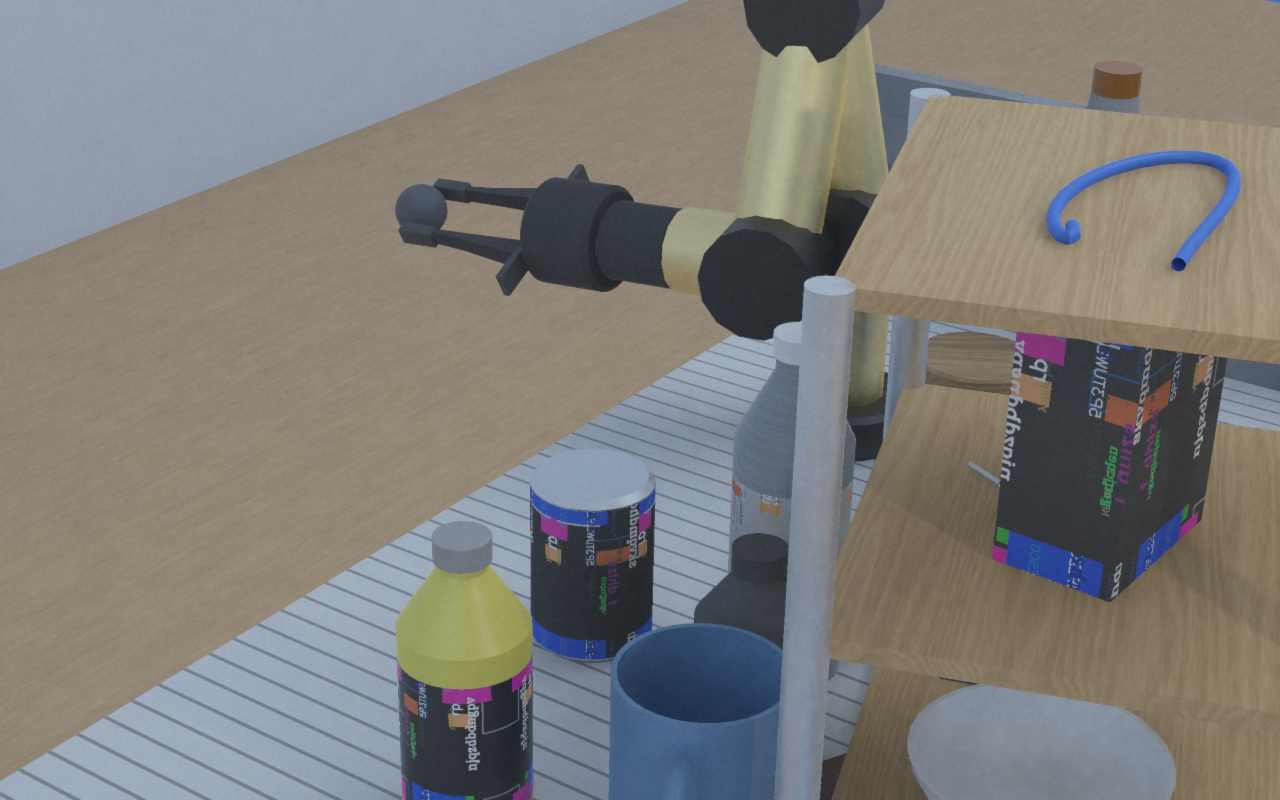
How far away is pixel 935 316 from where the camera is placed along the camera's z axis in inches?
32.09

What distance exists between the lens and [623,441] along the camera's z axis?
1.46 meters

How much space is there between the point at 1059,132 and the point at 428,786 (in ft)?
1.51

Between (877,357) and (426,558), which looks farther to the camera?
(877,357)

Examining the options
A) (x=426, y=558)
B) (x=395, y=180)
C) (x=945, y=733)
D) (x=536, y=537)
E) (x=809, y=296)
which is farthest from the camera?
(x=395, y=180)

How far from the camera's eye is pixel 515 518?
4.443ft

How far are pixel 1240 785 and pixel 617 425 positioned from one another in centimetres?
56.0

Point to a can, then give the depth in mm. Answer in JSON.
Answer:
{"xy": [591, 553], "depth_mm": 1159}

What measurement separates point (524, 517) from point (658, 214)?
0.756ft

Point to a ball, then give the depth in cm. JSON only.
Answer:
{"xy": [421, 206], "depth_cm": 150.5}

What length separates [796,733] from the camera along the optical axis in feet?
2.97

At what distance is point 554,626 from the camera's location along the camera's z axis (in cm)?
118.9

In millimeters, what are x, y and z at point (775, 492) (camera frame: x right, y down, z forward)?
(76, 52, 1118)

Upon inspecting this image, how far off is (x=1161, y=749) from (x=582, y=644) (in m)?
0.34

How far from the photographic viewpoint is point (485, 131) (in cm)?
426.4

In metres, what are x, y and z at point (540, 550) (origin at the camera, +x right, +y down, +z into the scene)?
(-0.058, 0.088, 1.176)

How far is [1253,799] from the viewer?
1.07m

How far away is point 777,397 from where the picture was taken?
3.653 feet
